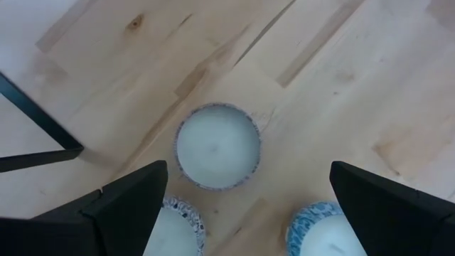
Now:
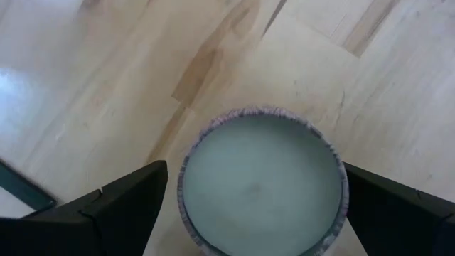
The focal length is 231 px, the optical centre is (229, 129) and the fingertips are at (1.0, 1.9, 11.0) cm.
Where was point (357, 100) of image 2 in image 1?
[281, 111]
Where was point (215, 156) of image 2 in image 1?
[196, 126]
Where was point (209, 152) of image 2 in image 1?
[194, 123]
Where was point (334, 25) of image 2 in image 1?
[273, 68]
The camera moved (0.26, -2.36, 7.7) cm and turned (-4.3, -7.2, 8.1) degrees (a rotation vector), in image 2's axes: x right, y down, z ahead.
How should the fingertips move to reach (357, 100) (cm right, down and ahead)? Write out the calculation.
In image 1: (281, 111)
Lens distortion: small
Corrected for the turn = (281, 111) rotated by (4.3, 7.2, -8.1) degrees = (309, 83)
Disparity in x = 309 - 357 = -48 px
Pixels from centre = 309 - 229 = 80 px
Depth = (focal length * move right - pixels from centre * move ahead) / disparity = (231 * 0.26 - 80 * 7.7) / (-48) = (60.06 - 616) / (-48) = -555.94 / (-48) = 11.6 cm
Right of the camera = (x - centre x) * depth / focal length = (357 - 229) * 11.6 / 231 = 6.4 cm
Down from the camera = (y - centre y) * depth / focal length = (100 - 129) * 11.6 / 231 = -1.5 cm
Offset = (right, down, depth) - fingertips = (6.4, -1.5, 11.6) - (1.0, 1.9, 11.0) = (5.4, -3.4, 0.6) cm
Between the fingers? no
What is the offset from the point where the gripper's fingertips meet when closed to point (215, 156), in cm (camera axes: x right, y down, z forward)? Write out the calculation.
In image 1: (196, 126)
Lens distortion: small
Corrected for the turn = (196, 126) rotated by (4.3, 7.2, -8.1) degrees = (224, 111)
Disparity in y = 111 - 156 = -45 px
Pixels from centre = 111 - 129 = -18 px
Depth = (focal length * move down - pixels from centre * move ahead) / disparity = (231 * (-2.36) - (-18) * 7.7) / (-45) = (-545.16 - (-138.6)) / (-45) = -406.56 / (-45) = 9.0 cm
Right of the camera = (x - centre x) * depth / focal length = (215 - 229) * 9.0 / 231 = -0.5 cm
Down from the camera = (y - centre y) * depth / focal length = (156 - 129) * 9.0 / 231 = 1.1 cm
Offset = (right, down, depth) - fingertips = (-0.5, 1.1, 9.0) - (1.0, 1.9, 11.0) = (-1.5, -0.8, -2.0) cm
Between the fingers? maybe
